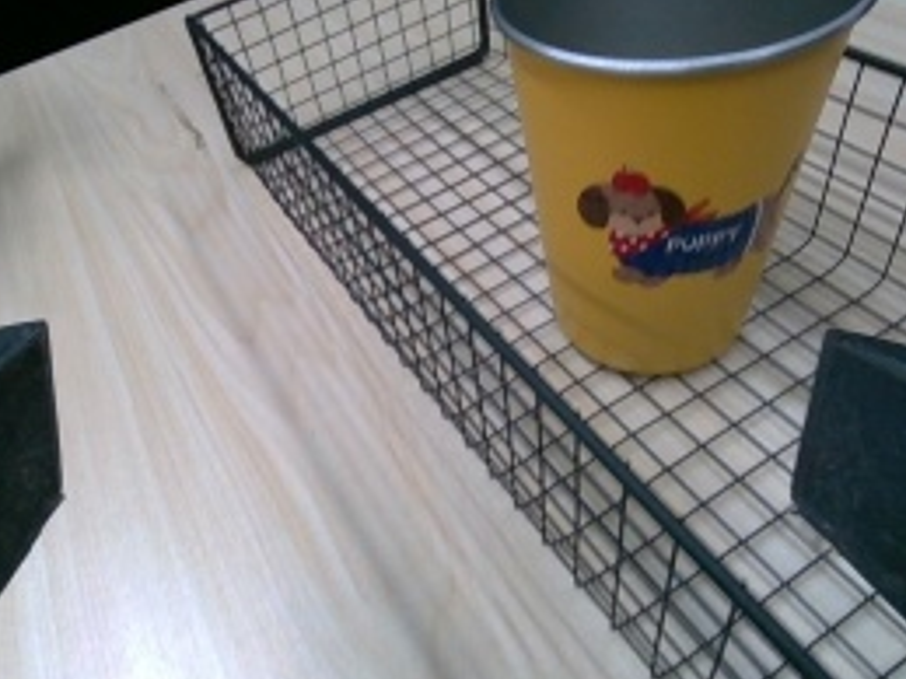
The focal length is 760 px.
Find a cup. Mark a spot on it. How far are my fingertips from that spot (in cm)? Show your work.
Where the fingertips would meet: at (408, 334), depth ≈ 11.2 cm
Cup: at (673, 155), depth ≈ 17.0 cm
Ahead = object depth - fingertip depth = 17.0 - 11.2 = 5.8 cm
Right of the fingertips ≈ 6.4 cm
Down from the fingertips ≈ -3.7 cm
Straight-line distance = √(ahead² + right² + down²) = √(5.8² + 6.4² + (-3.7)²) = 9.4 cm
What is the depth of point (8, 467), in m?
0.079
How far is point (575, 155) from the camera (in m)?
0.184
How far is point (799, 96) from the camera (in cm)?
16.1
